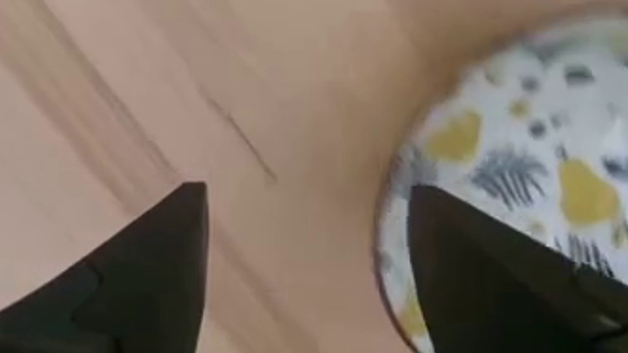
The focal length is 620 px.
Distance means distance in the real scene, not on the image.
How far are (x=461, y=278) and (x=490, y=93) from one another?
134mm

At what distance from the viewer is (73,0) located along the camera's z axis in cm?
20.2

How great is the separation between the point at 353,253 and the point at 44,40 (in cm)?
14.1

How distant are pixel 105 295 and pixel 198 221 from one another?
26mm

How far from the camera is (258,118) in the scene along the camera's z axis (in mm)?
228

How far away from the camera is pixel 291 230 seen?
244mm

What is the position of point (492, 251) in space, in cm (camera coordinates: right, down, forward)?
(2.2, 0.9, 8.2)

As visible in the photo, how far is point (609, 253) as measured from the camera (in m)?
0.217

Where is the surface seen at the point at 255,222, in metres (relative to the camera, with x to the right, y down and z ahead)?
(-0.023, 0.018, 0.241)

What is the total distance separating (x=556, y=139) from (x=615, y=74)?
2.8 cm

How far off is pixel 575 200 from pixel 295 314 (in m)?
0.114

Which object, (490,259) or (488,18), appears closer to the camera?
(490,259)

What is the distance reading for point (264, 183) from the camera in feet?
0.775

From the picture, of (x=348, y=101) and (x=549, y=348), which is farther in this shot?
(x=348, y=101)

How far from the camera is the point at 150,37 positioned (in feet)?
0.692

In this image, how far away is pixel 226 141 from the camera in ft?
0.749

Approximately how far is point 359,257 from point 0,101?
0.147 metres

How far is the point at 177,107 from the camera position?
22.1 cm

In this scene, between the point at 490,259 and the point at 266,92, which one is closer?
the point at 490,259

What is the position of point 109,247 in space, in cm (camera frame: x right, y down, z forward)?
(-2.5, 0.9, 7.6)

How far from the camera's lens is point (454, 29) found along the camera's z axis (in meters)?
0.230
